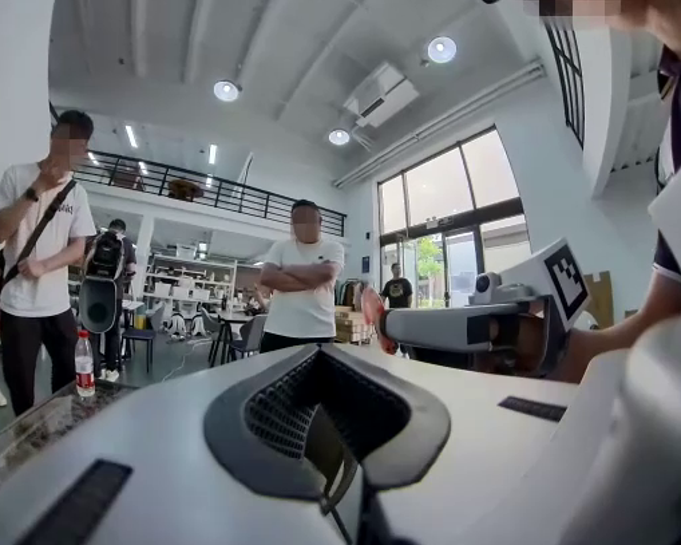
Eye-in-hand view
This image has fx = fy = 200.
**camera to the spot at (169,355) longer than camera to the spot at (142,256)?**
no

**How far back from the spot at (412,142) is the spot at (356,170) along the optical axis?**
1.08 metres behind.

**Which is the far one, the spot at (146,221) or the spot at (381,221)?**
The spot at (381,221) is farther.

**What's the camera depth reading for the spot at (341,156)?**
Approximately 5.62 metres.

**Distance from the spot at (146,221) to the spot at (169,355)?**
Estimated: 2.55 metres.

